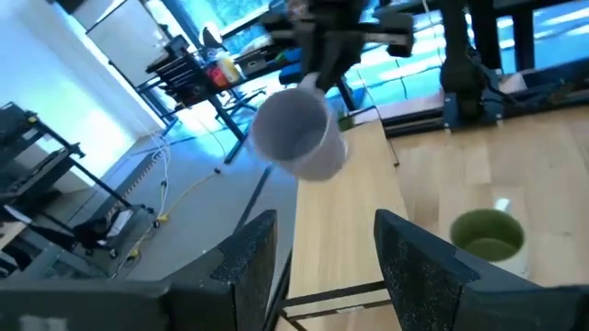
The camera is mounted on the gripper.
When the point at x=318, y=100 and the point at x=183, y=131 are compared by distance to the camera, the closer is the point at x=318, y=100.
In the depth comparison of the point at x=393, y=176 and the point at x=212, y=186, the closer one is the point at x=393, y=176.
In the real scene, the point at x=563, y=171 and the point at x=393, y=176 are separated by 31.3 centimetres, point to point.
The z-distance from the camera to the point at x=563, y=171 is 53.1 centimetres.
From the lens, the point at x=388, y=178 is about 52.1 centimetres away.
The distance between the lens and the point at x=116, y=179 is 417.2 centimetres.
